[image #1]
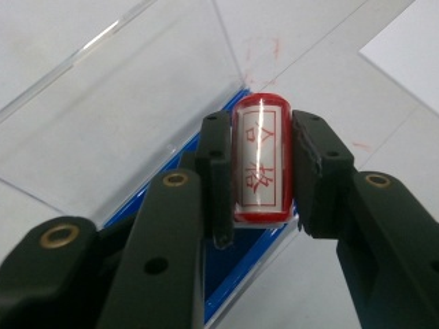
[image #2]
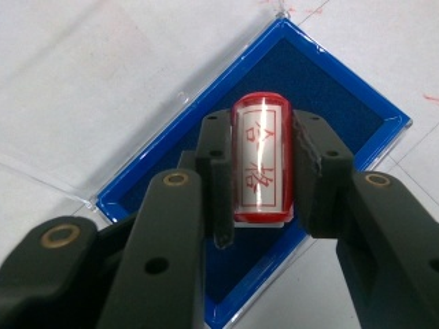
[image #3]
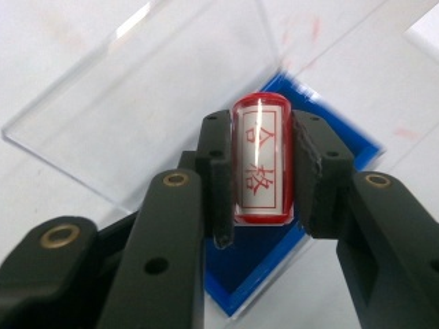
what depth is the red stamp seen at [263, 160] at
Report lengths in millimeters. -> 104 mm.
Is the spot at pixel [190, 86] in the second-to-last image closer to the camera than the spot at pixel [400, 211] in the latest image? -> No.
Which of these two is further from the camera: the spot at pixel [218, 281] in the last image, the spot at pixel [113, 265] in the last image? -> The spot at pixel [218, 281] in the last image.
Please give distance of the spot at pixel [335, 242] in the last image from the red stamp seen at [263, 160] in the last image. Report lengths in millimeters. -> 106 mm.
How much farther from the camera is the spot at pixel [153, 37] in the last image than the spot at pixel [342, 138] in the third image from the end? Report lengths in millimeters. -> 32 mm.
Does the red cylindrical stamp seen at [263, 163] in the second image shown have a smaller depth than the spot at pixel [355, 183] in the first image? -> No.
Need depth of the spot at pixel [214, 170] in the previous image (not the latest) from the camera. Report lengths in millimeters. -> 84 mm.
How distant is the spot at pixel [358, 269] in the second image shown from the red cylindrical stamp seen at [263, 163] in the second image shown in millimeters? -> 45 mm.
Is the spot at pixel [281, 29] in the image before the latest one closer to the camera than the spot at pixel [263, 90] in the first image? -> Yes.
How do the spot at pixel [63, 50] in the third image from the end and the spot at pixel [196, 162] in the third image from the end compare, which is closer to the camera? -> The spot at pixel [196, 162] in the third image from the end.
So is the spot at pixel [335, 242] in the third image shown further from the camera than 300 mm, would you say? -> No.
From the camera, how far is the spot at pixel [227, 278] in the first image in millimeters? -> 172 mm.
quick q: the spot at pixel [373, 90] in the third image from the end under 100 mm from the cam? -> No.
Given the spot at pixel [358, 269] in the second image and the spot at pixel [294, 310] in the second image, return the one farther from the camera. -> The spot at pixel [294, 310] in the second image.
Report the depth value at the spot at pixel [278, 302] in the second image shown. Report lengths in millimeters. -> 142 mm.
